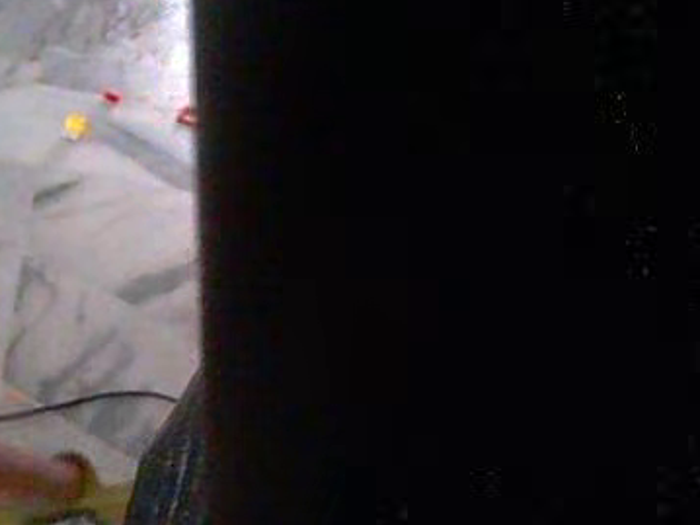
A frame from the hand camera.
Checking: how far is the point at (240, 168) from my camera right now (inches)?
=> 2.0 inches
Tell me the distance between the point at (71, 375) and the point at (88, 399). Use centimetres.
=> 4.6 centimetres
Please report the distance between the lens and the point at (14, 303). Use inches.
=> 43.1 inches
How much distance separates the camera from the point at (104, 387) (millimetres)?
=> 1024 millimetres
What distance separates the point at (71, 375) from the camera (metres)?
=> 1.025 metres
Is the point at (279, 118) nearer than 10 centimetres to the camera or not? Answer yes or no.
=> Yes
